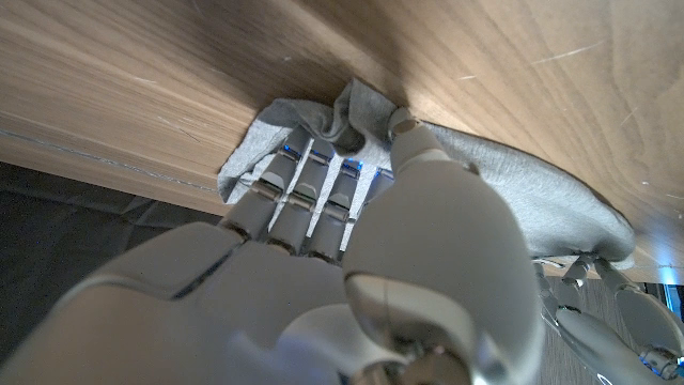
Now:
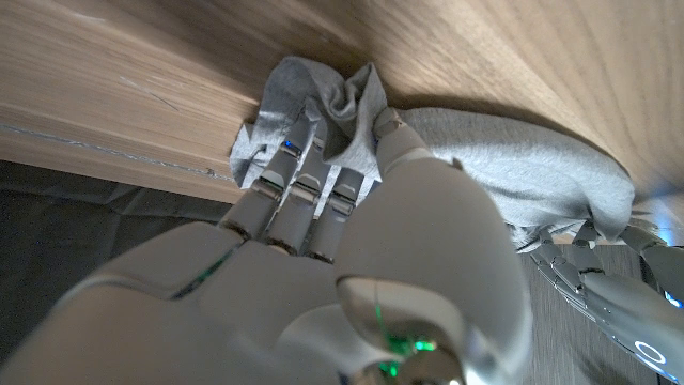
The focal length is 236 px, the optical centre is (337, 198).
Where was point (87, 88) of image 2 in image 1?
[130, 122]
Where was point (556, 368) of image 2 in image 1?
out of view
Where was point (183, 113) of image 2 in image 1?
[203, 145]
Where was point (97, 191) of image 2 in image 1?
[115, 202]
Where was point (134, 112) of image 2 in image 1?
[163, 141]
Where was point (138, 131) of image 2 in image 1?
[163, 154]
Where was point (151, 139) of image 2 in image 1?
[172, 161]
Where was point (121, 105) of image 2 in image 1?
[154, 135]
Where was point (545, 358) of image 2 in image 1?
out of view
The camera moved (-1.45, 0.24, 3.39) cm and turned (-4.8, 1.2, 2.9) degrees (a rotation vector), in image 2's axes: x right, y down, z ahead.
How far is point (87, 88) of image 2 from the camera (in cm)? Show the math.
Same point in image 1: (130, 122)
Lens distortion: small, but non-square pixels can throw off triangulation
Depth by eye ≈ 17.5 cm
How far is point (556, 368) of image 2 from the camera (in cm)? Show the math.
Same point in image 1: out of view, so can't triangulate
Depth by eye ≈ 131.8 cm
